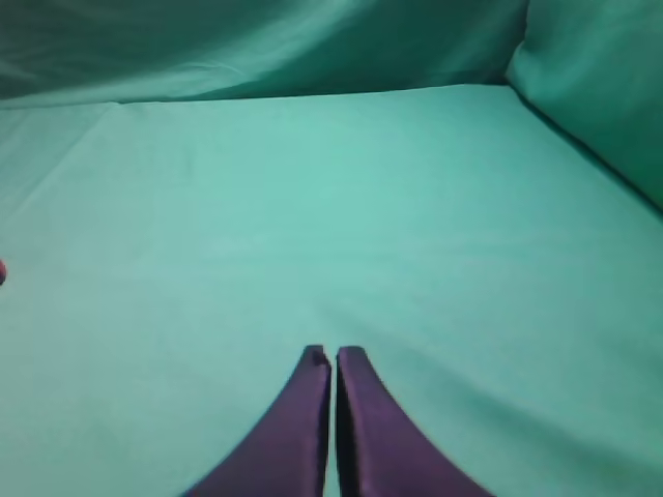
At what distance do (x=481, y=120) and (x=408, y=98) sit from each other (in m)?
0.100

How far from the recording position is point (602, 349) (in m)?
0.307

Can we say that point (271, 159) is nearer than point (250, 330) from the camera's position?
No

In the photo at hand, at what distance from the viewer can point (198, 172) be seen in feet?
1.639

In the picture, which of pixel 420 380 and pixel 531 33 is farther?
pixel 531 33

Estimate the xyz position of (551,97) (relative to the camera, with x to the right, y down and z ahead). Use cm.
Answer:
(23.2, -14.1, 54.5)

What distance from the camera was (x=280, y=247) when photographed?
1.301 feet

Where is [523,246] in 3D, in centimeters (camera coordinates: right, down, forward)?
(14.4, 1.3, 38.7)

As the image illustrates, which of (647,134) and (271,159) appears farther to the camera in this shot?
(271,159)

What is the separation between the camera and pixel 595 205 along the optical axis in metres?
0.427

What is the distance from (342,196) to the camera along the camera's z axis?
0.454 m

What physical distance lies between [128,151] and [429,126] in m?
0.325

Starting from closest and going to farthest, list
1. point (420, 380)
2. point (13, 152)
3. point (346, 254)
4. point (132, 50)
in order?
point (420, 380), point (346, 254), point (13, 152), point (132, 50)

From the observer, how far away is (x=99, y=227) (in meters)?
0.429

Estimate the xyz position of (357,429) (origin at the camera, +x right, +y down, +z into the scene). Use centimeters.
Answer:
(0.4, 3.1, 8.0)

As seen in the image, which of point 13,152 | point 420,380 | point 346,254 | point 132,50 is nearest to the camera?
point 420,380

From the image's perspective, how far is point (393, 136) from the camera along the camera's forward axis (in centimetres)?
54.7

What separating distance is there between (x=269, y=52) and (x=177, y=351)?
453 mm

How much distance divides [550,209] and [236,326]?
0.272m

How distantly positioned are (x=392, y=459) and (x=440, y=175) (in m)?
0.425

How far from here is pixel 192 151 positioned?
1.764 ft

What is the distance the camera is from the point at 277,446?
7.4 cm

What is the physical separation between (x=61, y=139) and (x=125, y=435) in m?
0.420
